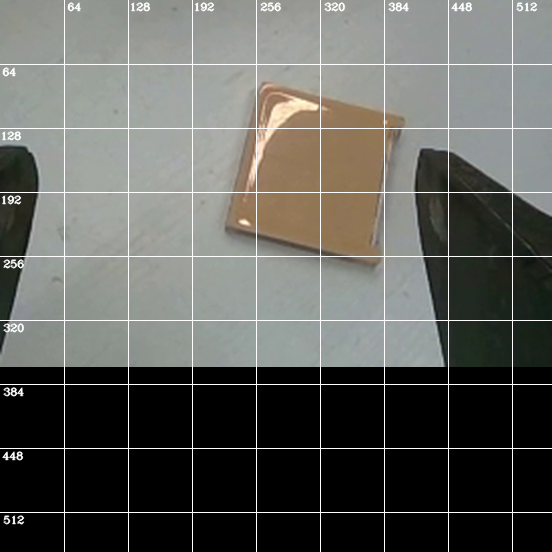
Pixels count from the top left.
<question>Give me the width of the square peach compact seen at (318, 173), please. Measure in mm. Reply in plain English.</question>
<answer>It's about 64 mm across.</answer>
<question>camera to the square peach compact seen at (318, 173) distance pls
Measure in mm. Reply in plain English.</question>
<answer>About 345 mm.</answer>
